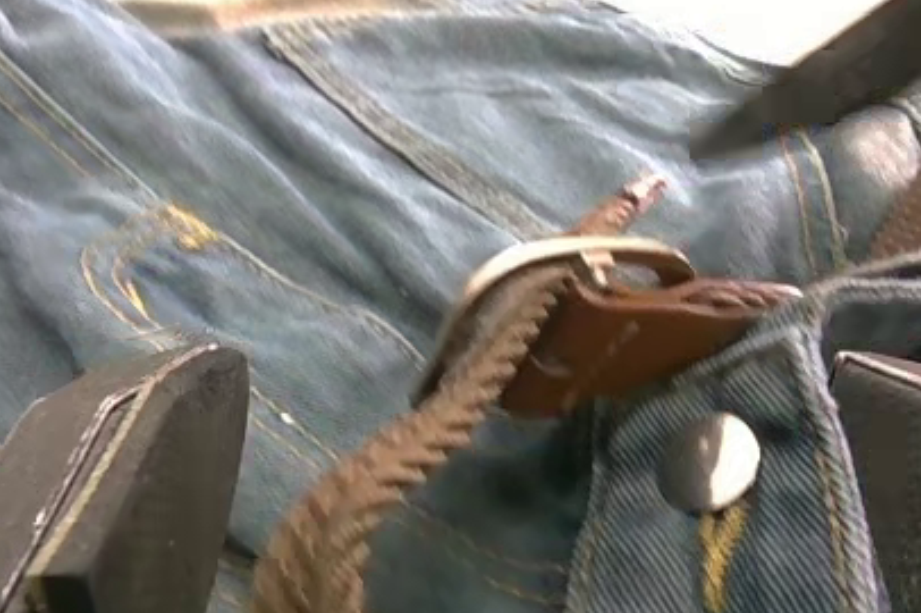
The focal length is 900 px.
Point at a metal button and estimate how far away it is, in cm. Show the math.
Location: (711, 462)
Opposite edges: (671, 504), (748, 426)
Size in pixels = sqrt((748 - 671)**2 + (504 - 426)**2) = 110 px
Physical size ~ 1.8 cm
Distance = focal length * physical size / size in pixels = 900 * 1.8 / 110 = 14.7 cm
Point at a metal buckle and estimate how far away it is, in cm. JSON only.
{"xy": [600, 253], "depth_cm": 15.3}
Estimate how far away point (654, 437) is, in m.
0.155
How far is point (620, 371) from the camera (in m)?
0.159
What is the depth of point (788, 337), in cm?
14.7
